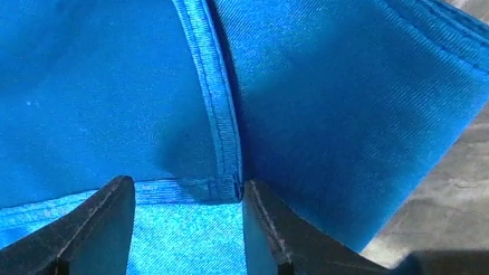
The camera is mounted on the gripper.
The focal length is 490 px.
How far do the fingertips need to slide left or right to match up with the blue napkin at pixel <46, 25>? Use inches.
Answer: Maybe 1.8 in to the left.
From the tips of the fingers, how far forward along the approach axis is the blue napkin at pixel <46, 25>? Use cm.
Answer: The blue napkin at pixel <46, 25>: 4.1 cm.
